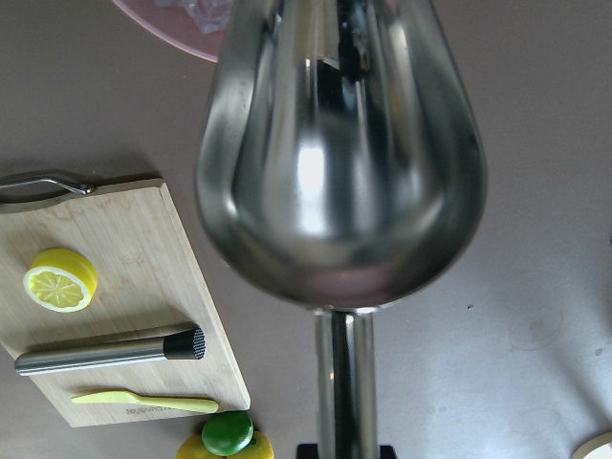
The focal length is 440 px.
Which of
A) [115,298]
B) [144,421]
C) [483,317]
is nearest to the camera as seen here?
[115,298]

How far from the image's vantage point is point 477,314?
483 millimetres

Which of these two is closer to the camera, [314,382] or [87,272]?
[87,272]

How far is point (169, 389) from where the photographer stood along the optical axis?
0.522 meters

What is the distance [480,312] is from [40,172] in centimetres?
45.0

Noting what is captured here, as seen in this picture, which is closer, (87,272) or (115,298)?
(87,272)

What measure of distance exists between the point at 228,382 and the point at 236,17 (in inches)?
18.35

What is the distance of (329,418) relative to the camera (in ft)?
0.352

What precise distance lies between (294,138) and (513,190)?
34.1cm

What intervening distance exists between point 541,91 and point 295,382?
41.2 centimetres

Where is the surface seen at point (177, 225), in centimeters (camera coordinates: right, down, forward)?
(-11.6, -0.3, 39.6)

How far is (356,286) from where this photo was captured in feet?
0.376

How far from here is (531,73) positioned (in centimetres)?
33.4

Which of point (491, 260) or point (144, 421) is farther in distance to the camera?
point (144, 421)

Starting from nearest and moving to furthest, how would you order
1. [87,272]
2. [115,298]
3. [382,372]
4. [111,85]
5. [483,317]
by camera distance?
[111,85] → [87,272] → [115,298] → [483,317] → [382,372]

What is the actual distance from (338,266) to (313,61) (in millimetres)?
51

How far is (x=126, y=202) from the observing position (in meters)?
0.375

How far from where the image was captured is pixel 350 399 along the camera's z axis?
0.350 feet

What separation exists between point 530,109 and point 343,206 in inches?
12.12

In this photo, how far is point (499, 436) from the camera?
62.6 centimetres

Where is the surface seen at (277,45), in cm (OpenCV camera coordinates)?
(-0.7, -4.6, 11.2)

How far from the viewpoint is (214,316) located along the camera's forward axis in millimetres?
465

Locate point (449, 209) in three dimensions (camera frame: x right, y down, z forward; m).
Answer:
(0.039, -0.005, 0.120)
